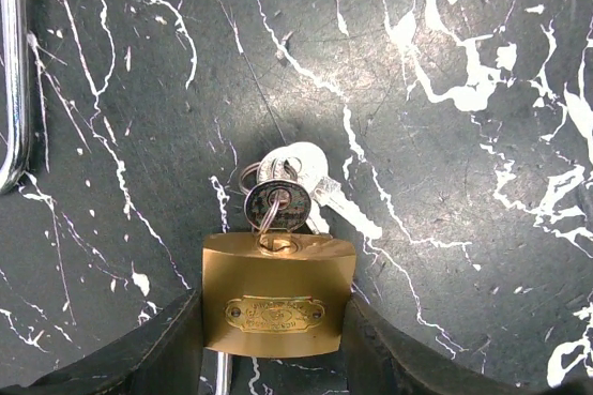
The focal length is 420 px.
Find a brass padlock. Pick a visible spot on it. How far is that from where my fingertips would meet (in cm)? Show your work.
Where the fingertips would meet: pixel (273, 299), depth ≈ 14.9 cm
Brass padlock: pixel (276, 295), depth ≈ 12.9 cm
Ahead = object depth - fingertip depth = 12.9 - 14.9 = -2.0 cm
Right of the fingertips ≈ 0.1 cm
Down from the fingertips ≈ -0.4 cm
Total distance = √(ahead² + right² + down²) = √((-2.0)² + 0.1² + (-0.4)²) = 2.0 cm
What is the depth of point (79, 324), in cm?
16.1
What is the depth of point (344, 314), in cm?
13.4
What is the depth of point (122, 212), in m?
0.150
